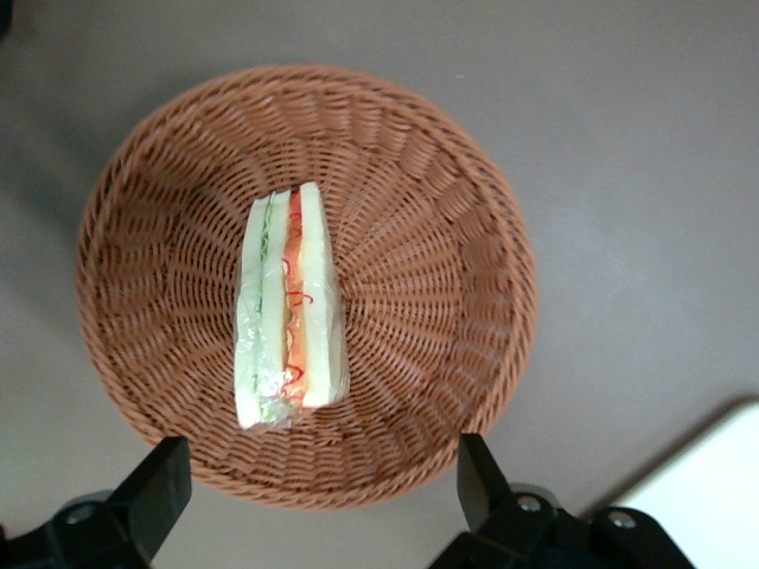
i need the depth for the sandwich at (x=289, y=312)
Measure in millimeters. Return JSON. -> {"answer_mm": 248}
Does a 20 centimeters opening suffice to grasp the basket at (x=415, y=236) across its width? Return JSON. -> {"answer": false}
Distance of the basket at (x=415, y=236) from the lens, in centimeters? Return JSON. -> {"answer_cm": 31.8}
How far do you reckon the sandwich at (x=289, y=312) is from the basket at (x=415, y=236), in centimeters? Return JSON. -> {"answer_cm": 11.2}
